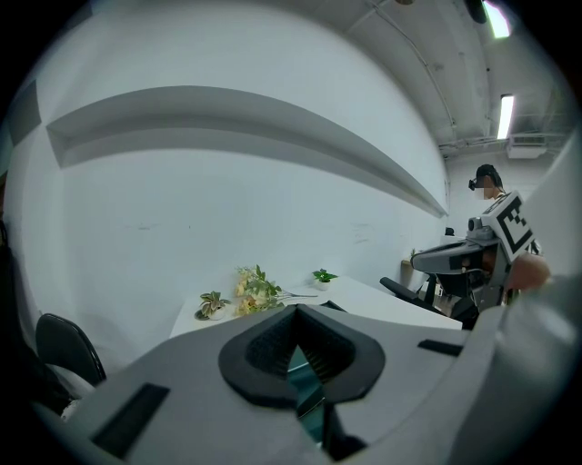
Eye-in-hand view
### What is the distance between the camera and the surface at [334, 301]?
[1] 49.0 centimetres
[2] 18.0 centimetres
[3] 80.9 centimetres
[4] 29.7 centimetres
[1] 49.0 centimetres

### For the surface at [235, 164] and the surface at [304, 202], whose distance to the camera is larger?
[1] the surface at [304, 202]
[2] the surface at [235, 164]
[1] the surface at [304, 202]

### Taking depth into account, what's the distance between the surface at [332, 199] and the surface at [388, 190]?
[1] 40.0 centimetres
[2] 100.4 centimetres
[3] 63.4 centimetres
[3] 63.4 centimetres

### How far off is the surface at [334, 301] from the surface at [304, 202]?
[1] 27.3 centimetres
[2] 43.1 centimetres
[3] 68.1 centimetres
[2] 43.1 centimetres

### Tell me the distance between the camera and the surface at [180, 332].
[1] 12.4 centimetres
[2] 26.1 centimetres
[2] 26.1 centimetres

